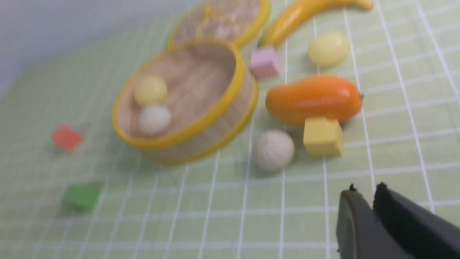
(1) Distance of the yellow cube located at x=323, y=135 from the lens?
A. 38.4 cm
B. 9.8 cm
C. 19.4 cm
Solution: A
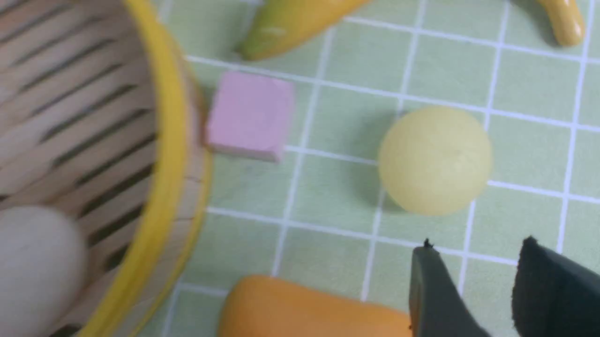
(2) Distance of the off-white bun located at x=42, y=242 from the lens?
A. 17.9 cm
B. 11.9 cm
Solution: A
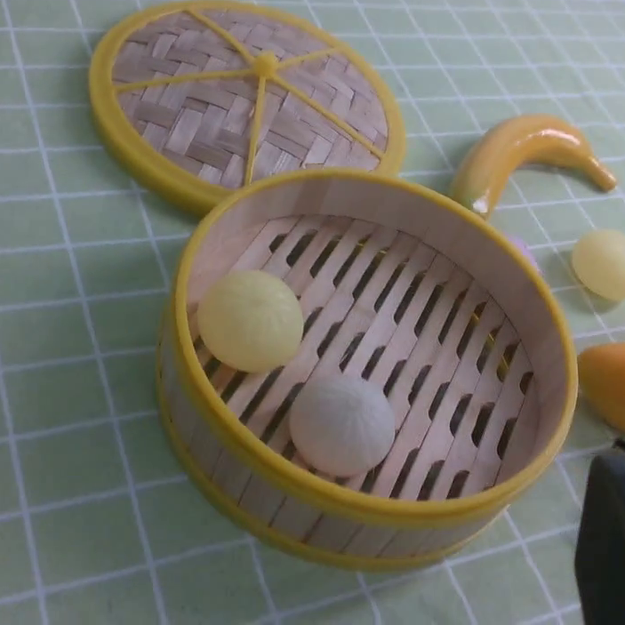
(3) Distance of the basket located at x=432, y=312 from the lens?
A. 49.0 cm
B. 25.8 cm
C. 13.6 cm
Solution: A
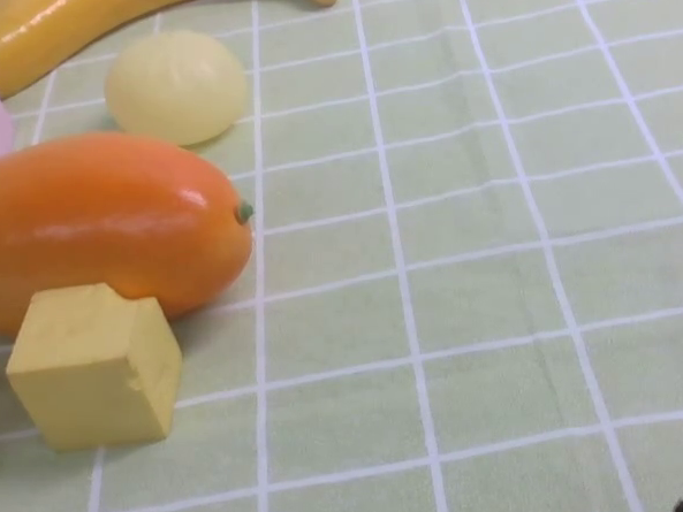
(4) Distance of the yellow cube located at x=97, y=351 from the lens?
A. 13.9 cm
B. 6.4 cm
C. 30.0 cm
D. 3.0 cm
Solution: C
